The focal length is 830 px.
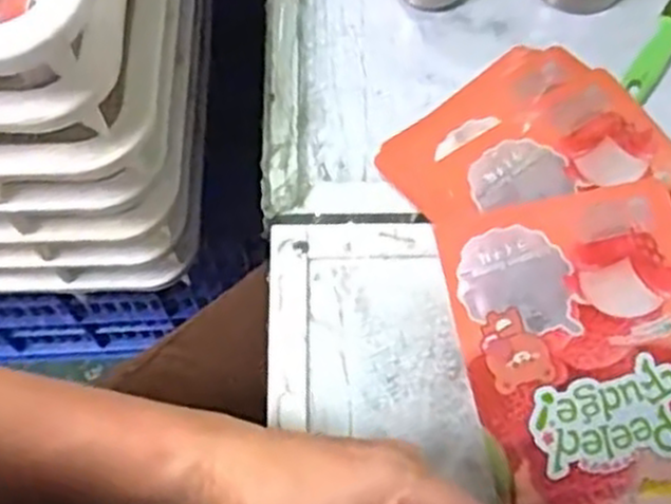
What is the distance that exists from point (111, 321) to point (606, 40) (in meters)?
0.686

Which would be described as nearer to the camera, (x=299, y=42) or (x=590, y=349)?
(x=590, y=349)

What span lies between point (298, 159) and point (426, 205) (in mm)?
98

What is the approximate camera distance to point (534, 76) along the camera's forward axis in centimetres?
61.0

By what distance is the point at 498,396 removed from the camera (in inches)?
20.21

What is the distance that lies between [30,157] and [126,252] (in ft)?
0.584

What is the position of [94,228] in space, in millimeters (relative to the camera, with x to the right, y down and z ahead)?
(-184, -18, 632)

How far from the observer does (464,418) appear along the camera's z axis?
52.8cm

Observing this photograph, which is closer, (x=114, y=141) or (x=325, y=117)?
(x=114, y=141)

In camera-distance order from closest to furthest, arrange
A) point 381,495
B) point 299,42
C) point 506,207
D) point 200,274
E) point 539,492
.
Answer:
point 381,495 → point 539,492 → point 506,207 → point 299,42 → point 200,274

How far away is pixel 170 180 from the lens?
626mm

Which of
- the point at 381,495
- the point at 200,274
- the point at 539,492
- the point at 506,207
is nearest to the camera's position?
the point at 381,495

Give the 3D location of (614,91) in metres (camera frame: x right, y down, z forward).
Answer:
(0.202, -0.116, 0.596)

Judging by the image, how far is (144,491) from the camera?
0.395 m

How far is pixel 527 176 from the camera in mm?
569

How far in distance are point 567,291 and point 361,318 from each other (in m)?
0.134

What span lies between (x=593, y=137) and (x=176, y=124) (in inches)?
12.24

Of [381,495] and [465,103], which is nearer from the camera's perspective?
[381,495]

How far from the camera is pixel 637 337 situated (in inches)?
20.39

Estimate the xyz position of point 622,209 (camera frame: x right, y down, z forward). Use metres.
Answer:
(0.188, -0.028, 0.543)

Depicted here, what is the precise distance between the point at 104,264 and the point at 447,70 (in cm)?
32.9

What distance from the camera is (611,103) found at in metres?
0.591

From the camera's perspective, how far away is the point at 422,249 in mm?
571
